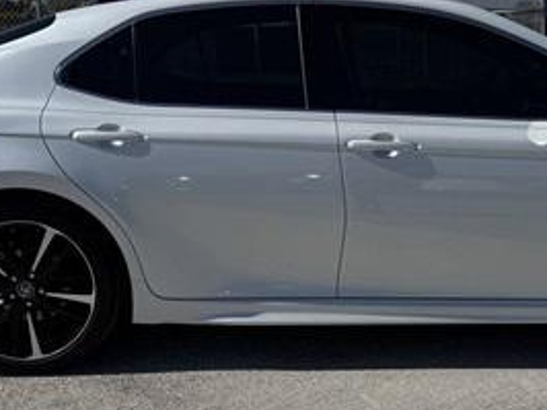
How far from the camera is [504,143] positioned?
12.5 feet

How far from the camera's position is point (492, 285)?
154 inches

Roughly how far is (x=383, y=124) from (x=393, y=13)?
0.50 meters

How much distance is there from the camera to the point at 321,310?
3.99 meters

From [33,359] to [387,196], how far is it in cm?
161

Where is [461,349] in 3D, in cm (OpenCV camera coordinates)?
(83, 64, 428)

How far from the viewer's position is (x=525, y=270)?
12.7ft

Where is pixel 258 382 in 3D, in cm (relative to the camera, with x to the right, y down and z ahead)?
(-6, 72, 403)

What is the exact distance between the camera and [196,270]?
4009mm

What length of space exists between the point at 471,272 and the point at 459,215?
0.82ft

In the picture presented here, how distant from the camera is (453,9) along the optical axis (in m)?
4.02

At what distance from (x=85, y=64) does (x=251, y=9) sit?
0.72 m

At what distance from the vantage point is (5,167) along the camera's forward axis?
3.98m

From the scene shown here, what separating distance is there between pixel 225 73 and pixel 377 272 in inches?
40.5

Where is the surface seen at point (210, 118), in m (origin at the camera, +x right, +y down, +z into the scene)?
(-0.25, -0.35, 3.96)

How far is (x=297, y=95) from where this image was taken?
3.99 metres

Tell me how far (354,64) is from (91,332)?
154 centimetres

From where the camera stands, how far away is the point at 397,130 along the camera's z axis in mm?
3858
